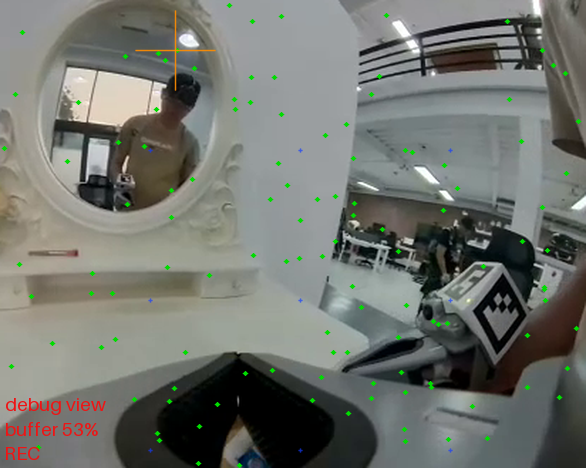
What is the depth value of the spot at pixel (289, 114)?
around 731 millimetres

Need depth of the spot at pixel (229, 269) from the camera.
around 520 millimetres

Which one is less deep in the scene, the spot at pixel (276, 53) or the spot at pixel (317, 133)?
the spot at pixel (276, 53)

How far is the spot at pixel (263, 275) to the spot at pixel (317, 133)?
around 603 millimetres

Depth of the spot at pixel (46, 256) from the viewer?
around 270 millimetres

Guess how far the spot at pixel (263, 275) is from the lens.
around 786 millimetres

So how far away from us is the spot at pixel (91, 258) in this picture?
around 344 millimetres

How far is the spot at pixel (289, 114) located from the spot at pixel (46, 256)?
around 842 millimetres

